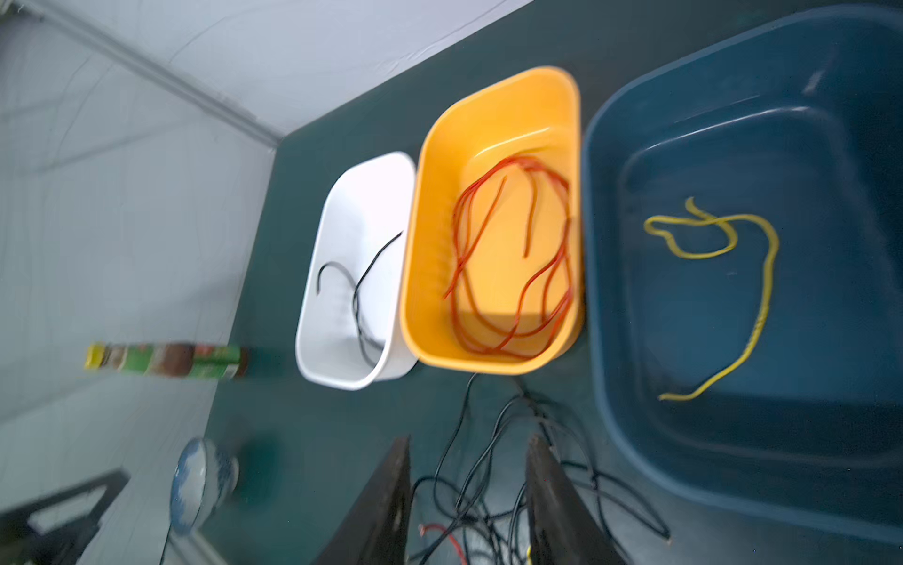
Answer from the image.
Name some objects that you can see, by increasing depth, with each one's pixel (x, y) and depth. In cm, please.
- blue plastic bin: [795, 122]; 21.6 cm
- yellow plastic bin: [535, 112]; 31.5 cm
- red cable: [463, 249]; 35.0 cm
- white plastic bin: [370, 203]; 45.3 cm
- blue and white cup: [204, 476]; 50.9 cm

